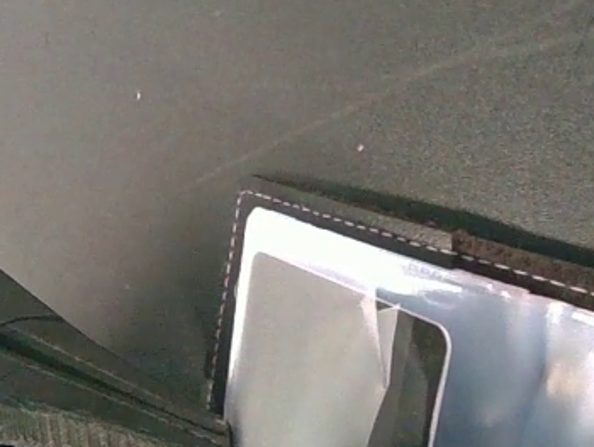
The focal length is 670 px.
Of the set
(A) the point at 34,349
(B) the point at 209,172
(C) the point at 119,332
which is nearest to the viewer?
(A) the point at 34,349

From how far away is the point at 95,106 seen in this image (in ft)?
0.633

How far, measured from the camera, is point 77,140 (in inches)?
7.87

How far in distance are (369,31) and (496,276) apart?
5.2cm

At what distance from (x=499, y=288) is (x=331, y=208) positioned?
4.2 centimetres

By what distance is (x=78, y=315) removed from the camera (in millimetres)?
196

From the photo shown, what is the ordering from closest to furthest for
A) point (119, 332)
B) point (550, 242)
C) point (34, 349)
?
point (550, 242)
point (34, 349)
point (119, 332)

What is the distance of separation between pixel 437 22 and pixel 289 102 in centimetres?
3.6

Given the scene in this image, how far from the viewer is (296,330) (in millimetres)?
118

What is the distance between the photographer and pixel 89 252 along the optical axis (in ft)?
0.634

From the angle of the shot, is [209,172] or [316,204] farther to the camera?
[209,172]

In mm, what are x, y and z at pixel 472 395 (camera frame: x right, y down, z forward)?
(26, 25, 94)

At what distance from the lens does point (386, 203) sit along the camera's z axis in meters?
0.118

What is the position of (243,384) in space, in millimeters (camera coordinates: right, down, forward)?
(-10, 32, 129)

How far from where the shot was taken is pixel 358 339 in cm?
10.8

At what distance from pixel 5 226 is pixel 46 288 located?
37 millimetres

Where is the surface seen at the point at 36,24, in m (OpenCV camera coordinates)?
(-0.083, -0.063, 0.222)

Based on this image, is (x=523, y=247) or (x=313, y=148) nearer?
(x=523, y=247)

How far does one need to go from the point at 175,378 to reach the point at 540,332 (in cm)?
9.9

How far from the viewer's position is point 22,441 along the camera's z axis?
0.381 feet

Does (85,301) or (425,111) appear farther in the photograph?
(85,301)

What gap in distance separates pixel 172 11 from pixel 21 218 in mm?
99

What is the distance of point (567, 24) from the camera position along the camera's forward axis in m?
0.096
